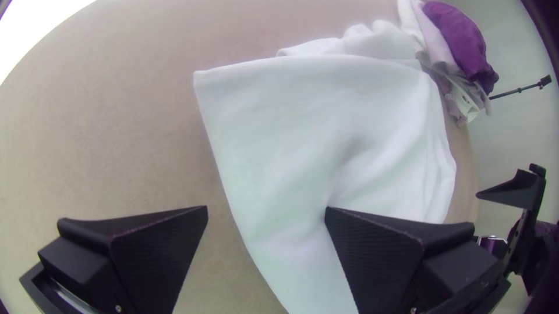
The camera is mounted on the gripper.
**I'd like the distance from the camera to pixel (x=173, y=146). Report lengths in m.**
0.124

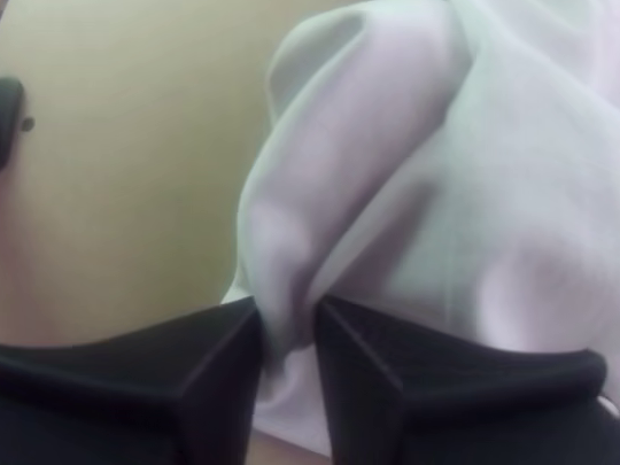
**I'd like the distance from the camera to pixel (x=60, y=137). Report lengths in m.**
0.134

